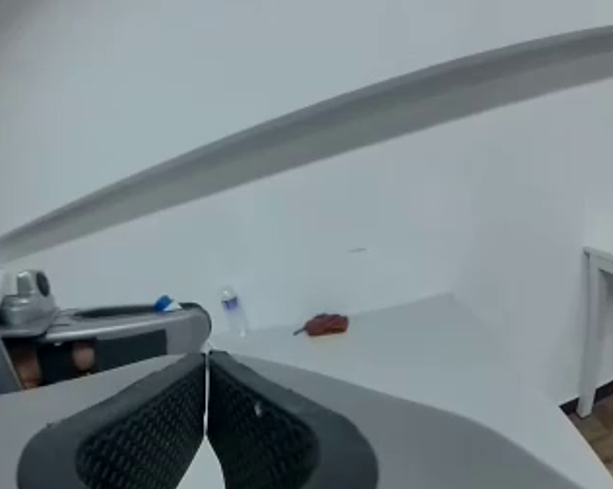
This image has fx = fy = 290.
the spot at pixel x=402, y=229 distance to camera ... 993 millimetres.
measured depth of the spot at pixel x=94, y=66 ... 808 millimetres.
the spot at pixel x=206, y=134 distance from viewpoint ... 834 millimetres.
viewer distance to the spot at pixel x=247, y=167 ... 989 millimetres.
